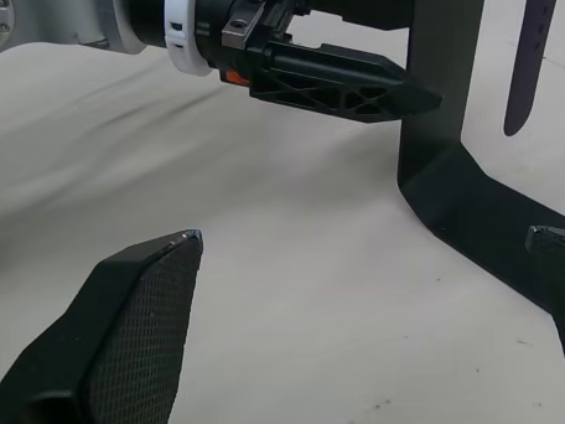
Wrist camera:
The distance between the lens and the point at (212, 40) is 0.211 meters.
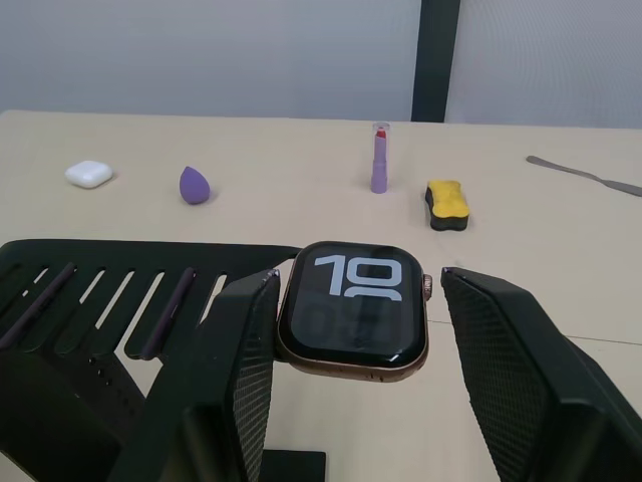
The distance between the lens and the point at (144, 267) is 0.120 meters.
